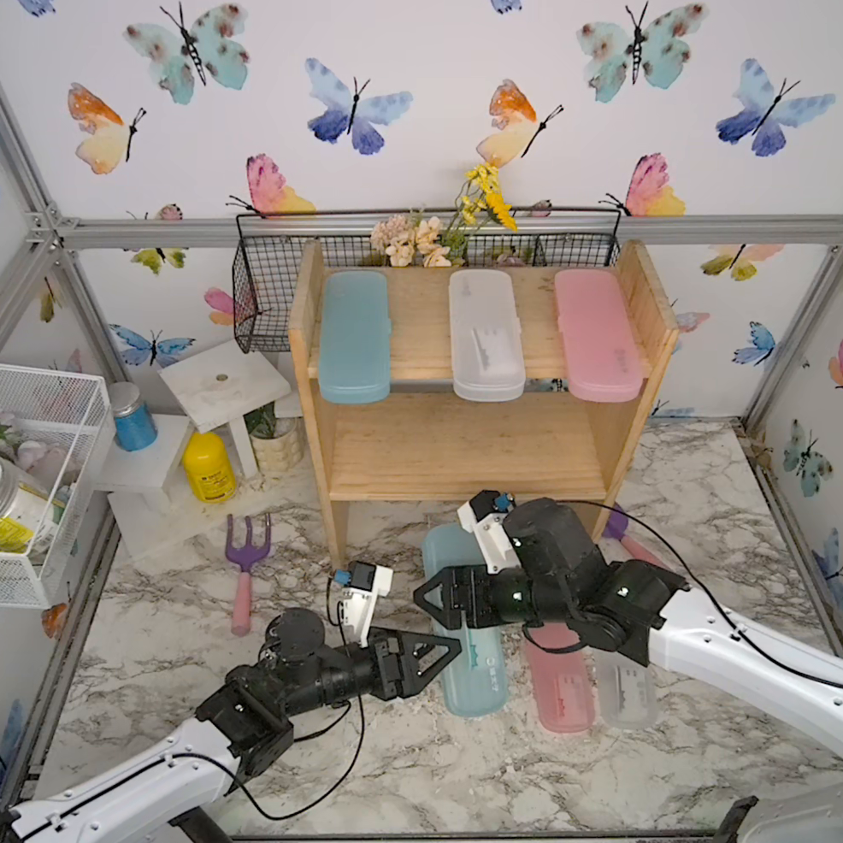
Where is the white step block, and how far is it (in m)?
(153, 515), 1.080 m
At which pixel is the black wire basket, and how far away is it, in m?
(264, 267), 0.978 m
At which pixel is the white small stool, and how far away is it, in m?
(221, 384), 0.970 m
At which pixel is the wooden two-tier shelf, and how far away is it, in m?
(392, 449), 0.910 m
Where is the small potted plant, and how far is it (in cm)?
(276, 443), 108.7 cm
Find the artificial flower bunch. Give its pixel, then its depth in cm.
(416, 239), 82.5 cm
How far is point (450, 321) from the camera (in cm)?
72.5
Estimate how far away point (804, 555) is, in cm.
110.2
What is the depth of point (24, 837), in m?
0.44
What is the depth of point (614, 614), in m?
0.55
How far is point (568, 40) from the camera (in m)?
0.80
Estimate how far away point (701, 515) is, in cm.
110.1
